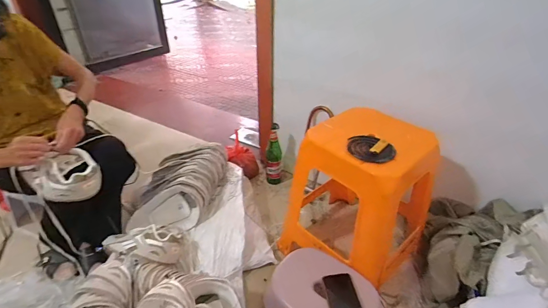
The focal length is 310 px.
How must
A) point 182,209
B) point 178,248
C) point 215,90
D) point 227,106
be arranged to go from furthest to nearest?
1. point 215,90
2. point 227,106
3. point 182,209
4. point 178,248

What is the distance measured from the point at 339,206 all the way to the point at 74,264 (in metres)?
1.007

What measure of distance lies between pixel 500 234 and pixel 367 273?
0.481 metres

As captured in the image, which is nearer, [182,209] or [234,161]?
[182,209]

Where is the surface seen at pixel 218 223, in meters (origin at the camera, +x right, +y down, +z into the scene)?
(-0.197, 0.246, 1.118)

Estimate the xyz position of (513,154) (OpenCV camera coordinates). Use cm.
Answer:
(110.4, 0.3, 145.1)

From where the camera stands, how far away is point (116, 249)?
0.962 metres

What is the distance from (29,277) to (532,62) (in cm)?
186.8

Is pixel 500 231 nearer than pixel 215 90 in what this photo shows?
Yes

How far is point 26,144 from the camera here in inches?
31.77

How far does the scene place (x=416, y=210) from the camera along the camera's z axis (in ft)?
3.462

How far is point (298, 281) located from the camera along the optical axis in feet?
2.770

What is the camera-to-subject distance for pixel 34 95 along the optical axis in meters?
1.051

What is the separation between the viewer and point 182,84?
2.617 metres

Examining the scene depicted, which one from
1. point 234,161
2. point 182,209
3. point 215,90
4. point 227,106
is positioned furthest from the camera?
point 215,90

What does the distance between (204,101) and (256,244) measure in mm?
1492

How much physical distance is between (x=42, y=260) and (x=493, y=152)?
1982mm

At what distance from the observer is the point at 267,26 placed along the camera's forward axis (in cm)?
120.8

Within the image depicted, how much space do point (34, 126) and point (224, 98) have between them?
1397 millimetres

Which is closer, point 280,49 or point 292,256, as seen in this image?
point 292,256

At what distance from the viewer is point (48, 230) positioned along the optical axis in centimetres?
103.0

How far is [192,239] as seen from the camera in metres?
1.067

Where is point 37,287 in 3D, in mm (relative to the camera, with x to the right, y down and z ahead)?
(-766, 431, 1019)
